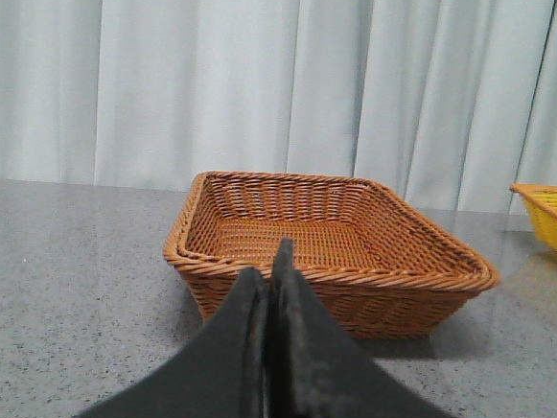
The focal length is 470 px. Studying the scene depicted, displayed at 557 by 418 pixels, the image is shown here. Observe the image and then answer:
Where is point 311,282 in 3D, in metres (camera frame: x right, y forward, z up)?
(0.021, 0.310, -0.048)

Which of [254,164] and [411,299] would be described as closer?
[411,299]

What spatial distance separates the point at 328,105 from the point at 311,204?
218mm

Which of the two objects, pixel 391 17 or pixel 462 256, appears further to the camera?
pixel 391 17

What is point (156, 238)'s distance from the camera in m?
0.557

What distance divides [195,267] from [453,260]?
0.218 m

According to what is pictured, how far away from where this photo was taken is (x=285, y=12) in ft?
2.382

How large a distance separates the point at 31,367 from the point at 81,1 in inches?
23.32

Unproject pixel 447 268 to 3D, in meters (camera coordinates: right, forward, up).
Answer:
(0.139, 0.393, -0.049)

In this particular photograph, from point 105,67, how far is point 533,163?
2.389 ft

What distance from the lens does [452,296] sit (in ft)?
1.075

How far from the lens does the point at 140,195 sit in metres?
0.758

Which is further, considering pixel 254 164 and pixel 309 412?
pixel 254 164

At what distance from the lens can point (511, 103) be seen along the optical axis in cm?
78.6

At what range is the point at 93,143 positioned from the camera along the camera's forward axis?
765 millimetres

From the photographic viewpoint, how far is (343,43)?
0.745m

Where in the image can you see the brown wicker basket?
(332, 265)

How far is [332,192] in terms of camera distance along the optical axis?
0.632m
